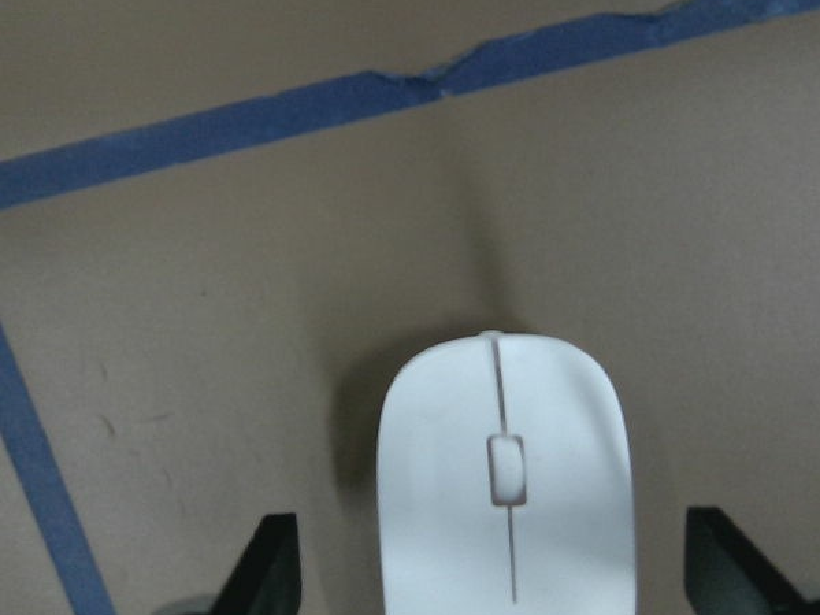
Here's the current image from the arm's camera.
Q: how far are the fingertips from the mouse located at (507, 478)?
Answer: 2.9 cm
